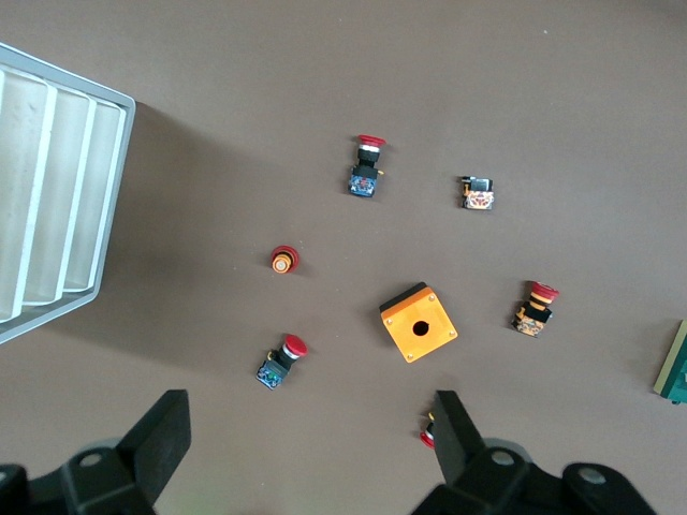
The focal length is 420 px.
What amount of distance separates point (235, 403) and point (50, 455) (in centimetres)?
30.6

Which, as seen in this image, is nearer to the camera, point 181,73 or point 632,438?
point 181,73

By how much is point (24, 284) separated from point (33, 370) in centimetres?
25.3

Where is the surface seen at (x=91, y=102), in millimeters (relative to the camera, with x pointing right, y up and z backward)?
(-288, 181, -466)

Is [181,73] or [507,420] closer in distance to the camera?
[181,73]

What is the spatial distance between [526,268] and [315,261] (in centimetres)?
30.9

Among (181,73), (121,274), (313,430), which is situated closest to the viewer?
(181,73)

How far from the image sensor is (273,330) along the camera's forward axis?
2.022 feet

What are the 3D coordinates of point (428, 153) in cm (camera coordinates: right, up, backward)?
(11.3, 15.0, -57.3)

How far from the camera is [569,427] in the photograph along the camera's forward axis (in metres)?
0.660

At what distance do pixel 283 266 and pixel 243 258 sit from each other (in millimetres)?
76

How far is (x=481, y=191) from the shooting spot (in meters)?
0.556

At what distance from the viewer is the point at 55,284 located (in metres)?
0.504

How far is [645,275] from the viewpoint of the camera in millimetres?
614

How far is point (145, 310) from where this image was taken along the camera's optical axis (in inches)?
23.84

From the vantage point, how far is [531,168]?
58.0 cm

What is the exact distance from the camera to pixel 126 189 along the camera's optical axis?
1.877 ft
